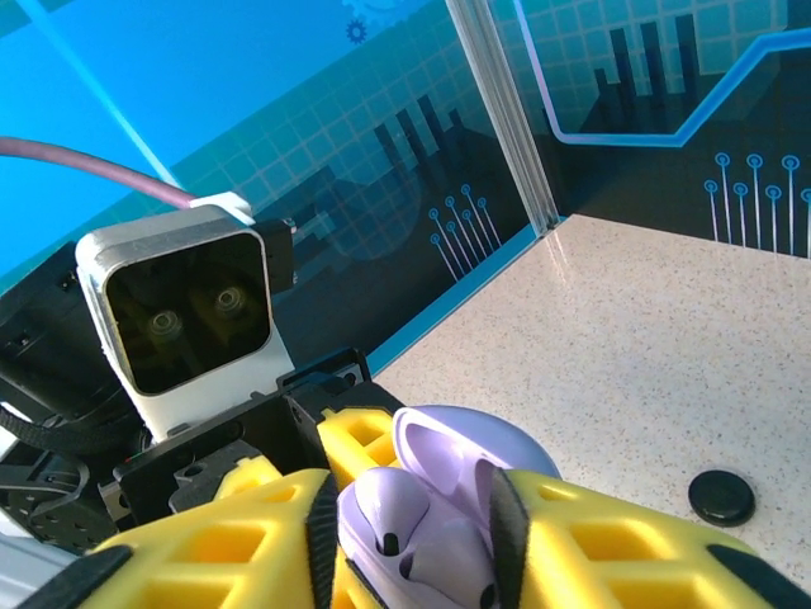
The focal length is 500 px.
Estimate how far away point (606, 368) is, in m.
0.59
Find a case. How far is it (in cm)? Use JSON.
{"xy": [451, 447], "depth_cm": 11.0}
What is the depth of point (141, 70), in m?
0.59
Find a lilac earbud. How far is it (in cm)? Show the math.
Location: (393, 501)
Edge pixels: (378, 469), (410, 537)
Span in pixels = sqrt((410 - 378)^2 + (537 - 469)^2) = 75 px
Real span: about 1.5 cm
Distance = focal length * real span / span in pixels = 500 * 1.5 / 75 = 10.0 cm
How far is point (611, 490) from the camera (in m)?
0.48
